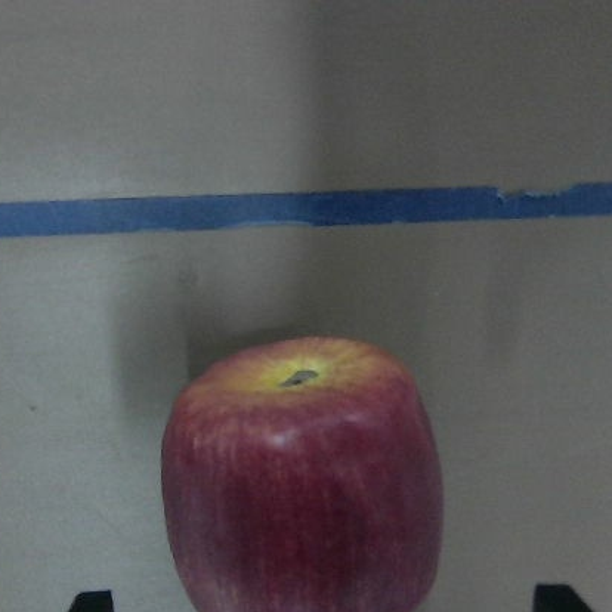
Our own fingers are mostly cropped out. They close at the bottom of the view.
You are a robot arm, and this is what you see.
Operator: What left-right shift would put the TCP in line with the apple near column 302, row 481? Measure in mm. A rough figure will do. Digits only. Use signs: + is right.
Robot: -4
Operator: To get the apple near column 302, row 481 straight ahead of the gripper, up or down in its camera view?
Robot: up
